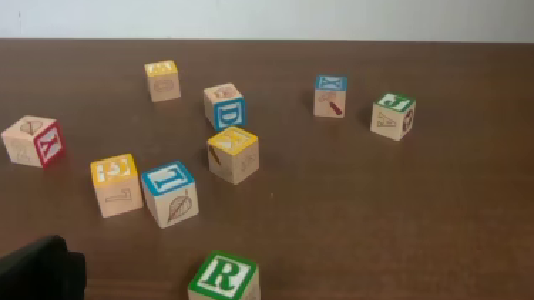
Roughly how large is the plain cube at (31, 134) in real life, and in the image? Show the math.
Real span ≈ 4.5 cm
Opposite edges: (24, 116), (43, 165)
Span in pixels = √((43 − 24)² + (165 − 116)²) = 53 px
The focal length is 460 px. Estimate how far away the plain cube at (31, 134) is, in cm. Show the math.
Distance from the camera = focal length × real span / span in pixels = 460 × 4.5 / 53 = 39.1 cm
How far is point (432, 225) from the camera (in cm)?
33.6
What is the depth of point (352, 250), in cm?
31.4
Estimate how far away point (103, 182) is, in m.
0.326
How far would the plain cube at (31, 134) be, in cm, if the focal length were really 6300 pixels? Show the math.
Distance from the camera = focal length × real span / span in pixels = 6300 × 4.5 / 53 = 534.9 cm
